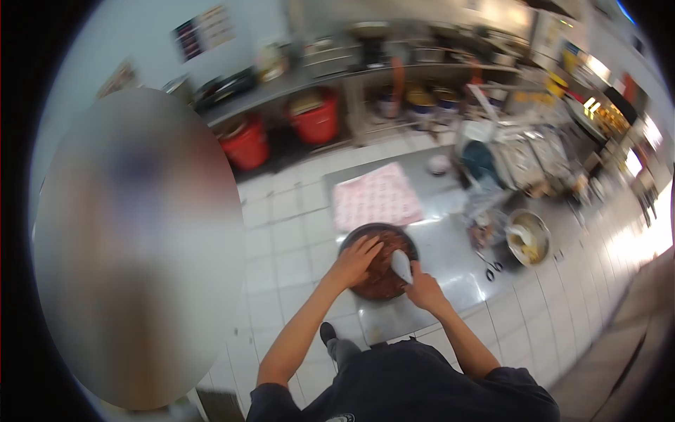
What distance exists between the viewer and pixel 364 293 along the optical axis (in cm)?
57.1

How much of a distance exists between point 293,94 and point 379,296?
2.005 metres

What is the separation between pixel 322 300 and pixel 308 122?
72.45 inches

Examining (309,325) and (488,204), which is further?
(488,204)

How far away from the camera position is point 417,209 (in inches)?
32.59

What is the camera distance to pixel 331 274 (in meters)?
0.460

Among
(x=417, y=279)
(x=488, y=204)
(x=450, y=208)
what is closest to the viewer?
(x=417, y=279)

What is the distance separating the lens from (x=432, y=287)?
452 mm

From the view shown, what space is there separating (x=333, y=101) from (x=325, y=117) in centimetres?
18.5

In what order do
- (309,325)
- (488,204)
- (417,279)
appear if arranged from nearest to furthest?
1. (309,325)
2. (417,279)
3. (488,204)

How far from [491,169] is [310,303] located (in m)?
0.753

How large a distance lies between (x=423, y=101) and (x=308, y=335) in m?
2.371

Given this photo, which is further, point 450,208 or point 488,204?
point 450,208

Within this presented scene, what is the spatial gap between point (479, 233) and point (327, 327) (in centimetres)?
117.2

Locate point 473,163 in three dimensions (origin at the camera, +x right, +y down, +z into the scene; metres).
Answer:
(0.454, -0.186, 0.781)

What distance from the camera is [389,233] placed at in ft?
2.122

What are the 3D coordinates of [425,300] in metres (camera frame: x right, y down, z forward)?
(0.139, 0.197, 0.426)

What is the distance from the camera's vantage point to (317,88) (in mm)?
1650

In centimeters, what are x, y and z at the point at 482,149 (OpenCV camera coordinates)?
(48.3, -23.8, 73.8)

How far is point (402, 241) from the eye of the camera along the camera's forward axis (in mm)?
642

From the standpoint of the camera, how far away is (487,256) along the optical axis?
27.02 inches

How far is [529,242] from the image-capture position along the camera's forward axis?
26.05 inches
